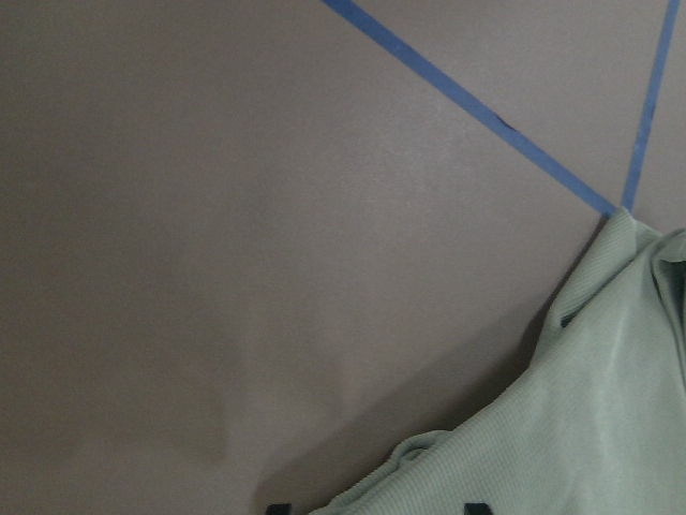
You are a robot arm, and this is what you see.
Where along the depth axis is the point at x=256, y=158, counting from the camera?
20.1 centimeters
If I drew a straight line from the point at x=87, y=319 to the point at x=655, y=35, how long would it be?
37.1 centimeters
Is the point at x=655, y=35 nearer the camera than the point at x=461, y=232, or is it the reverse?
the point at x=461, y=232
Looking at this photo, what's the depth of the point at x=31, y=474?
15.8 centimeters
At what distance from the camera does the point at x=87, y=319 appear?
17.0 centimeters
